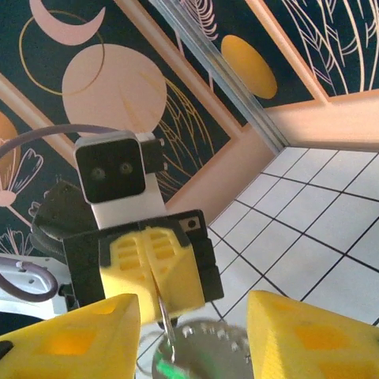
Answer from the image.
the depth at the spot at column 195, row 233?
(A) 11.2 cm
(B) 23.4 cm
Answer: B
How much distance separates the camera from the key near column 164, row 317?
(A) 41.2 cm
(B) 23.8 cm
(C) 13.7 cm
(D) 71.2 cm
Answer: C
Tell me: the spot at column 200, row 353 or the spot at column 68, row 87, which is nearer the camera?
(A) the spot at column 68, row 87
(B) the spot at column 200, row 353
Answer: B
What's the camera depth reading for the spot at column 279, row 356?
(A) 2.5 cm
(B) 10.0 cm
(C) 3.9 cm
(D) 6.2 cm
Answer: D
